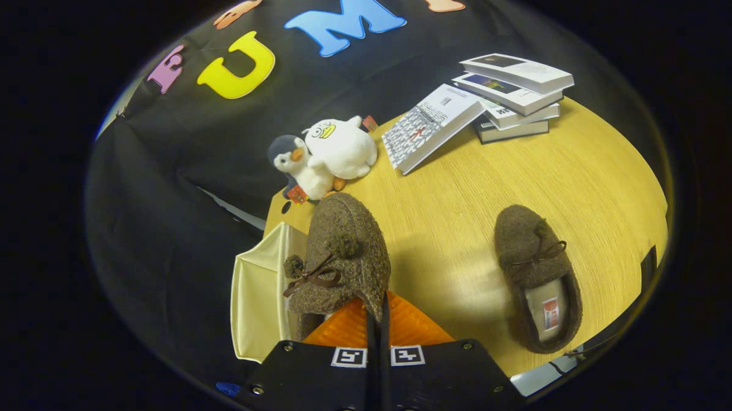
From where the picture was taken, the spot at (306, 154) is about 47 centimeters away.
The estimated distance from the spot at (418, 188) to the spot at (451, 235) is 14 centimeters.
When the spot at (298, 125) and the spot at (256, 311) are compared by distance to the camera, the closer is the spot at (256, 311).
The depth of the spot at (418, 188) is 40 centimeters.
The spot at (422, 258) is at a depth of 32 centimeters.
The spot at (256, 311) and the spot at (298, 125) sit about 72 centimeters from each other.
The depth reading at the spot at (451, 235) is 31 centimeters.
